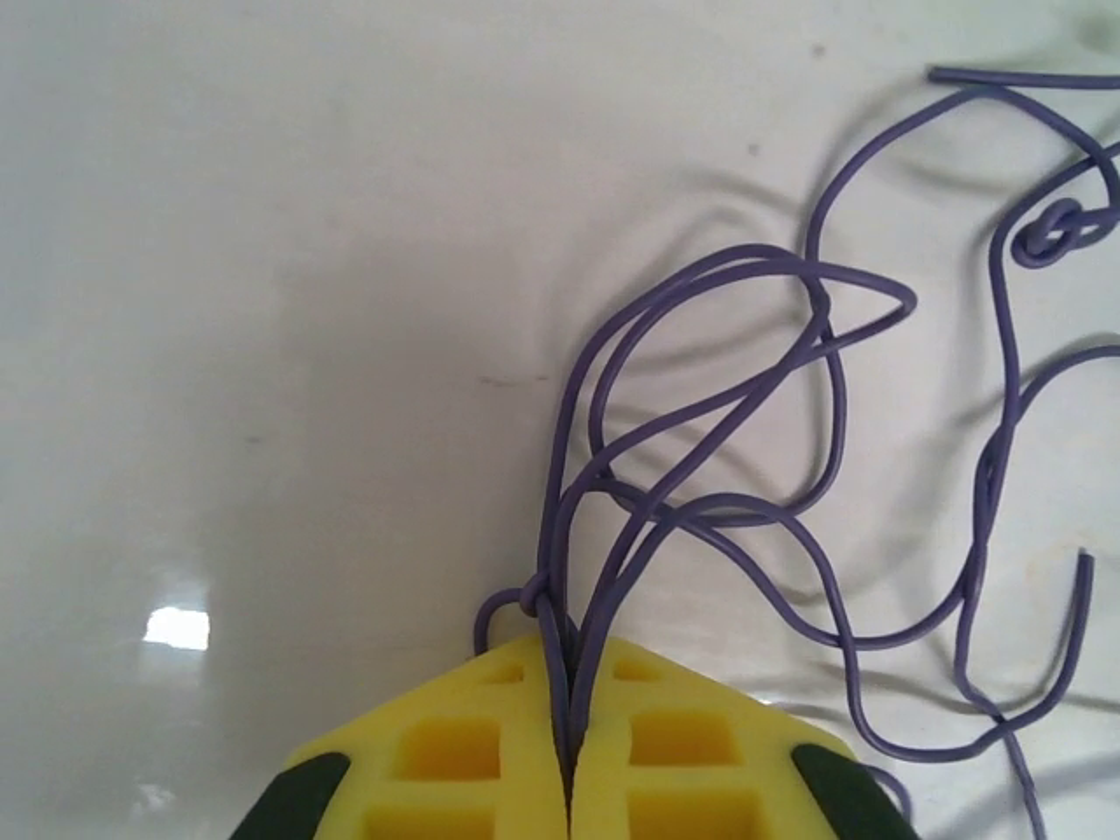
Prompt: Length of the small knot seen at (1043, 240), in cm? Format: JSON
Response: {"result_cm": 1.3}

